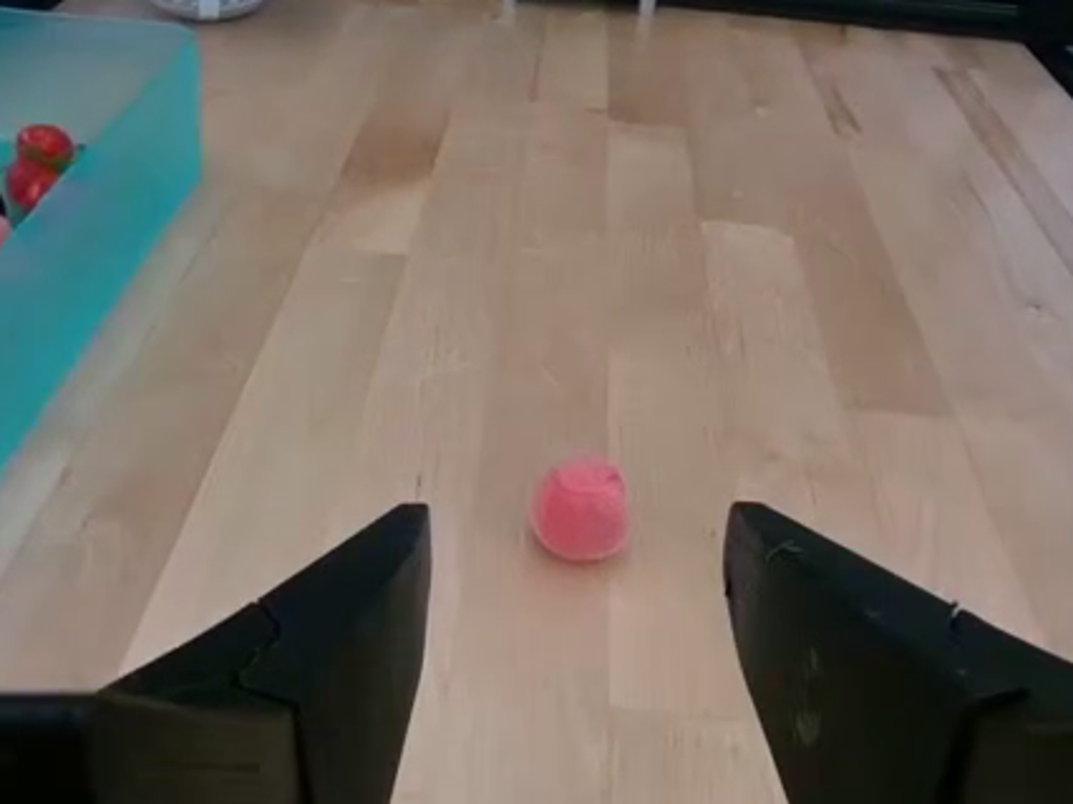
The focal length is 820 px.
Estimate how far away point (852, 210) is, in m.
0.438
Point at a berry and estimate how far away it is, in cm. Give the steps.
Pixel: (578, 510)
Edge pixels: (579, 457), (579, 560)
Apparent span = 560 - 457 = 103 px
Physical span ≈ 3.3 cm
Depth = focal length · physical span / apparent span = 820 · 3.3 / 103 = 26.3 cm
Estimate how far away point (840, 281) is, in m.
0.391
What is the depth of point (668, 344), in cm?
34.8
